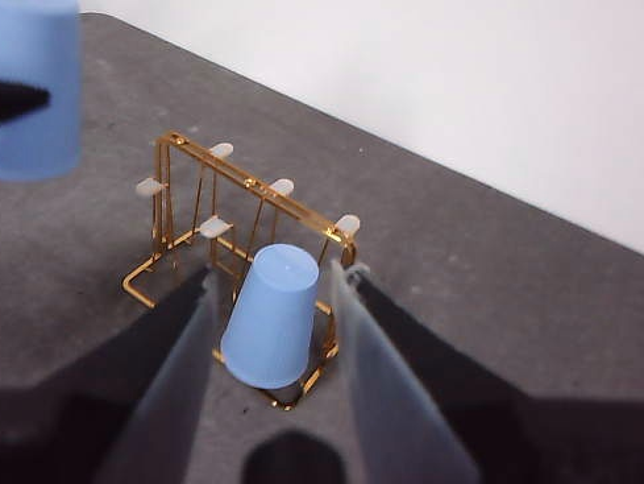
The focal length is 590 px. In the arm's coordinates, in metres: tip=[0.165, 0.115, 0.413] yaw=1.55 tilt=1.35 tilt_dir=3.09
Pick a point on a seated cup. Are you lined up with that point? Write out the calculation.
Seated cup: at (273, 313)
Going straight down, the gripper lands: below the image
Offset right in the image ≈ 0.038 m
Offset up in the image ≈ 0.236 m
Image right, in the arm's axes = (cos(yaw), sin(yaw)) = (cos(1.55), sin(1.55)) = (0.021, 1.000)
Image up, in the arm's axes = (-sin(yaw), cos(yaw)) = (-1.000, 0.021)
Move = offset right · image right + offset up · image up = 0.038 · (0.021, 1.000) + 0.236 · (-1.000, 0.021) = (-0.235, 0.043) m
New position = tip + move = (0.165, 0.115) + (-0.235, 0.043) = (-0.070, 0.158) m
Length of the move = √((-0.235)² + 0.043²) = 0.239 m
Lined up (within 0.02 m)? 0.239 ≥ 0.02, so no
